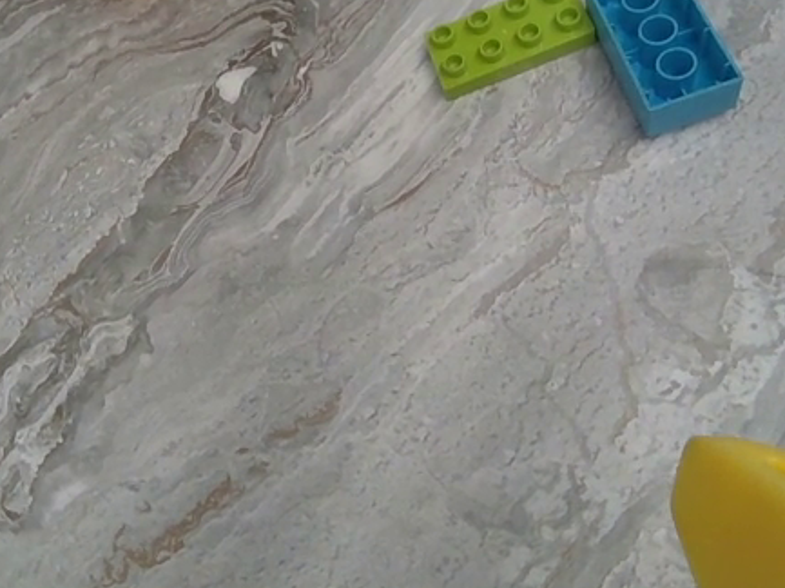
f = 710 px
Say whether the translucent lime-green studded plastic brick is less than 500 mm from the pincer tips. True or false?
Answer:
True.
